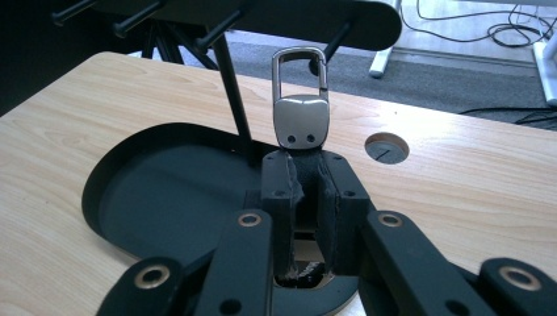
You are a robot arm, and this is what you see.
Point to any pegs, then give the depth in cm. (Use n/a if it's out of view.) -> 338,41, 14.1 cm
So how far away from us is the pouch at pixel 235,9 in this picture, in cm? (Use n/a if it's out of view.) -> n/a
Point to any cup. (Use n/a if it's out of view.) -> n/a
